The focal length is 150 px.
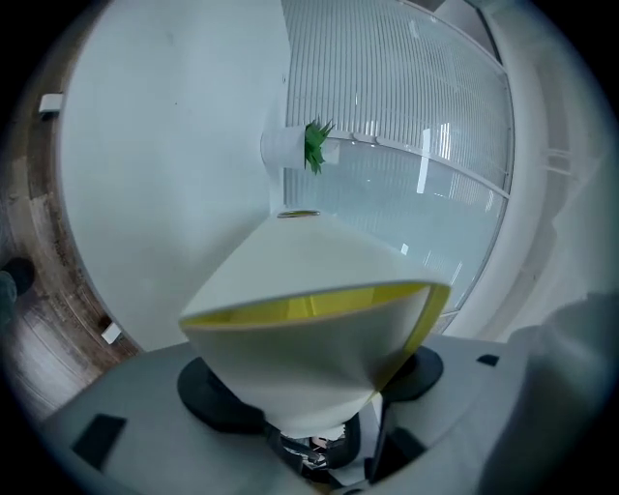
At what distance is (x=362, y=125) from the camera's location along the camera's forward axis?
0.451m

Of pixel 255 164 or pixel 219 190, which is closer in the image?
pixel 219 190

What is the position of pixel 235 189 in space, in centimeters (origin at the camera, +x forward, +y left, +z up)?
(20.6, 12.0, 9.4)

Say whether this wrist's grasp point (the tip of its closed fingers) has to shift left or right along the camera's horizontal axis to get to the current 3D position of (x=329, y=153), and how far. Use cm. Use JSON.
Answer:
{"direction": "right", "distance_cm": 6.4}

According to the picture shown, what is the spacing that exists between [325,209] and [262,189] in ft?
1.118

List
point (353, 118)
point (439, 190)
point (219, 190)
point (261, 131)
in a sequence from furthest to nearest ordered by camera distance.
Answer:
1. point (439, 190)
2. point (353, 118)
3. point (261, 131)
4. point (219, 190)

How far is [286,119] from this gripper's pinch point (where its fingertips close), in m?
0.650

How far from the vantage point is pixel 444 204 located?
57.1 centimetres

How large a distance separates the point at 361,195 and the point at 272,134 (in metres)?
0.440

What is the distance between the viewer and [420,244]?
670 mm

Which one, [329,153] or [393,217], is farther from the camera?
[393,217]

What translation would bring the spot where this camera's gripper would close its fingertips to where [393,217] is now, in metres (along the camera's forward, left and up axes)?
(0.507, -0.373, 0.204)

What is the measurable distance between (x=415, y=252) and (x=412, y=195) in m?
0.309

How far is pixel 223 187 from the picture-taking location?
0.575 feet

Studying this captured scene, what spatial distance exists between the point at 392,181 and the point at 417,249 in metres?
0.395

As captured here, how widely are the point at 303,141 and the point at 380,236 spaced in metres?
0.559

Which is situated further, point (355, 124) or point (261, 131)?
point (355, 124)

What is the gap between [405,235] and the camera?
65.2cm

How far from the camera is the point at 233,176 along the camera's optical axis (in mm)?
194

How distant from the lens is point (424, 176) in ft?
1.722

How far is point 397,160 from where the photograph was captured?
0.507 meters

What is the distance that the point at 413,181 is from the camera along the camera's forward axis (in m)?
0.540

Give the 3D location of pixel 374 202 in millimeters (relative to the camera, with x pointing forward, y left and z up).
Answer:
(594, -280, 206)

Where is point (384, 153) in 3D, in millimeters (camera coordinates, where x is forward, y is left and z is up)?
(499, -302, 397)

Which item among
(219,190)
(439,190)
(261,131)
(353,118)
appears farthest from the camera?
(439,190)

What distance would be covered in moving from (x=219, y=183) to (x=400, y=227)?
73.1 cm
